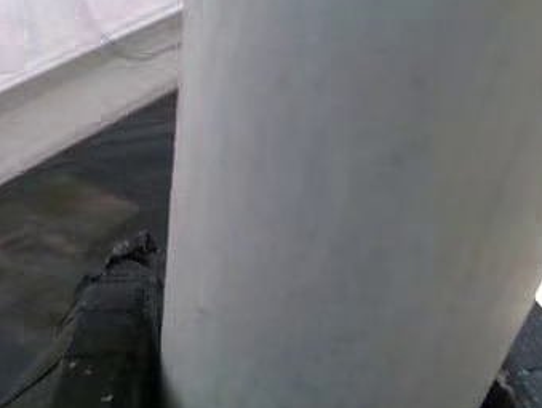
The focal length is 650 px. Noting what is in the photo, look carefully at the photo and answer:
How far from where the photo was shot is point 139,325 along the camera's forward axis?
0.072 meters

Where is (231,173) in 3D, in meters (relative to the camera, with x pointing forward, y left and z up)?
(0.054, 0.003, 0.003)

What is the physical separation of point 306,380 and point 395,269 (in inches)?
0.52

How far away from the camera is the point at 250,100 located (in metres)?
0.052

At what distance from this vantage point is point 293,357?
5.7 centimetres

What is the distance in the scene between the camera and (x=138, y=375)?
68 millimetres

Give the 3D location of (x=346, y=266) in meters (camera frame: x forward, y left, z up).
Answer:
(0.053, -0.006, -0.005)

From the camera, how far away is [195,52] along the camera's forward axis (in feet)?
0.180

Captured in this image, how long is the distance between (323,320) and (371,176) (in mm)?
13

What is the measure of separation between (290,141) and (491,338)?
26 mm

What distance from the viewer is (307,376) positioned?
58 mm

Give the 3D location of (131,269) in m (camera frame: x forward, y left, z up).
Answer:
(0.082, 0.018, -0.008)

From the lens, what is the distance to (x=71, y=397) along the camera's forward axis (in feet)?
0.207

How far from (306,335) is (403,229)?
12 mm

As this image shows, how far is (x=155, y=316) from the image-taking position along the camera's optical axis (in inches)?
3.05

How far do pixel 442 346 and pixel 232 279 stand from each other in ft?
0.062

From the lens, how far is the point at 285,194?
0.172 ft
